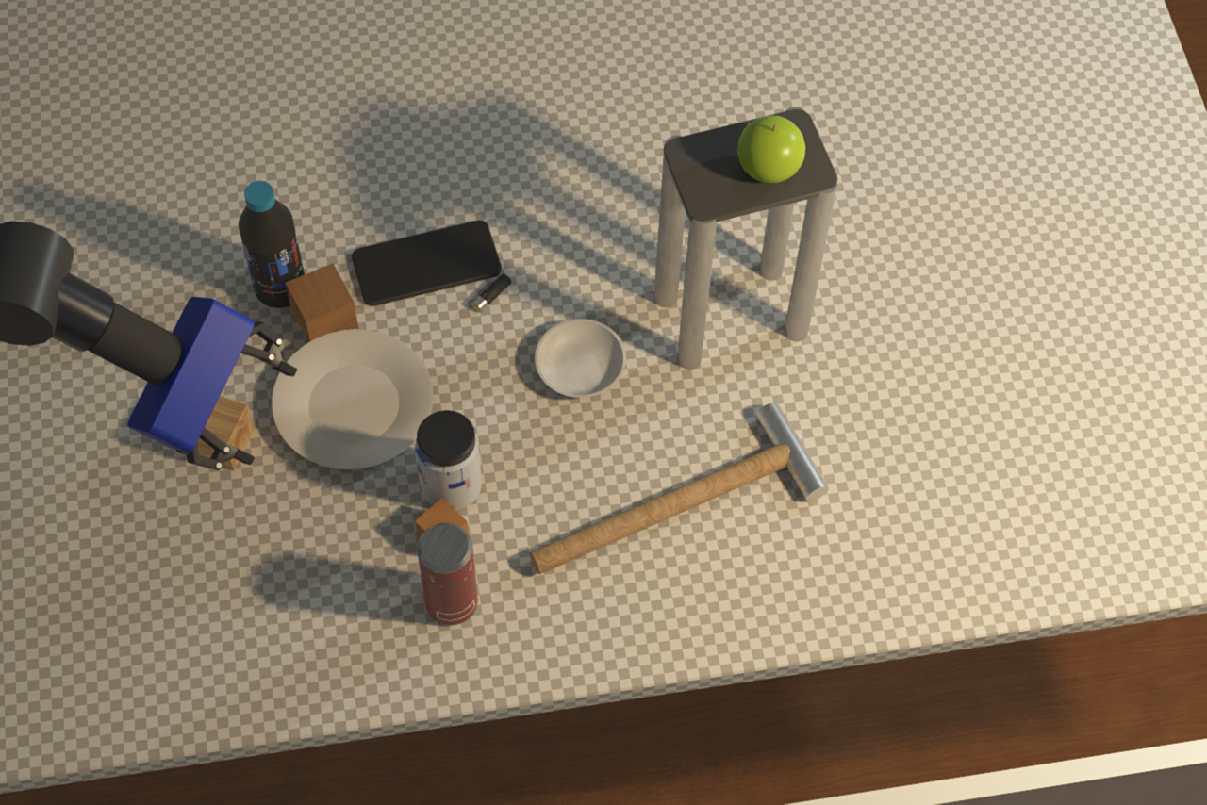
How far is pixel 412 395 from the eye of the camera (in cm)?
216.4

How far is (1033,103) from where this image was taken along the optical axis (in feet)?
7.80

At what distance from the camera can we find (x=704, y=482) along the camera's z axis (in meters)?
2.10

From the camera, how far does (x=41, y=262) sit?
1.63m

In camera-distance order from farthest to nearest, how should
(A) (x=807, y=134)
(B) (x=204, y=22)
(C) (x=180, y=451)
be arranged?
(B) (x=204, y=22), (A) (x=807, y=134), (C) (x=180, y=451)

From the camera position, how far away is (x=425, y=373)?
217.0 cm

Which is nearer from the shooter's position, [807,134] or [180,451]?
[180,451]

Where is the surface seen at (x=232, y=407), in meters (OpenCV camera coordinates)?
(-0.382, 0.005, 2.105)

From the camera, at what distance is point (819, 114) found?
236.6cm

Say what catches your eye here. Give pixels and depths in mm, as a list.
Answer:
- plate [353, 399]: 2169 mm
- phone [426, 262]: 2249 mm

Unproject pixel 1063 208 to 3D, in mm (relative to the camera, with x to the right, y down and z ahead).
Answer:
(518, -218, 2307)

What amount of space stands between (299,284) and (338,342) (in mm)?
74

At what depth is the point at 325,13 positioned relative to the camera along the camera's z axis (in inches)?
95.60

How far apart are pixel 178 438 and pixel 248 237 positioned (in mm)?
458

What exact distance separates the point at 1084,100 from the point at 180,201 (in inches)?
41.15

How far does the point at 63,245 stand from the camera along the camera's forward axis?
5.427 feet

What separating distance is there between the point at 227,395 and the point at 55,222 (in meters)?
0.30

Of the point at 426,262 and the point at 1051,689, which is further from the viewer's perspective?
the point at 1051,689
